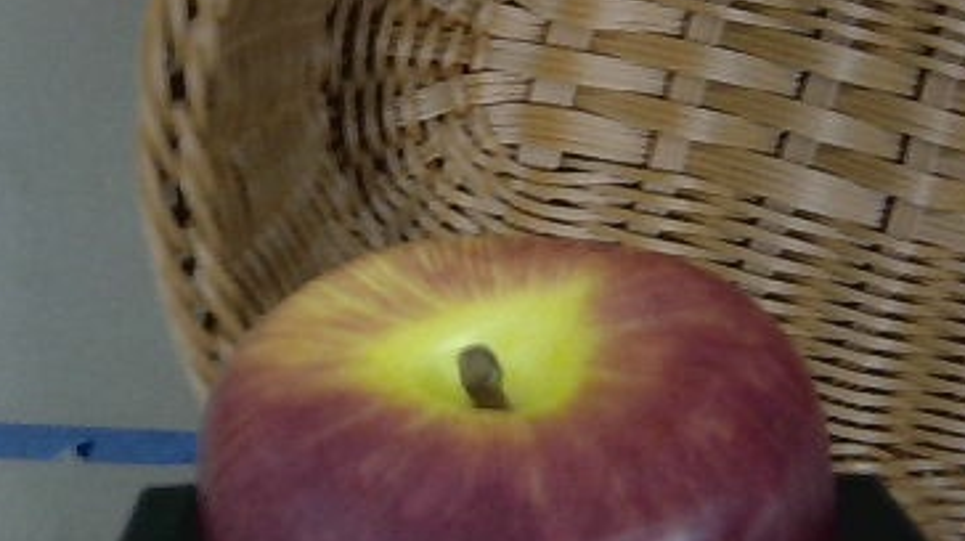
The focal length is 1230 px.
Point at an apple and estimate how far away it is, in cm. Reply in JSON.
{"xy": [518, 470], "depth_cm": 12.2}
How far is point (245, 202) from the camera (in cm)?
26.9
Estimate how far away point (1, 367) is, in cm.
32.0
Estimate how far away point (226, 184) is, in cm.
25.9
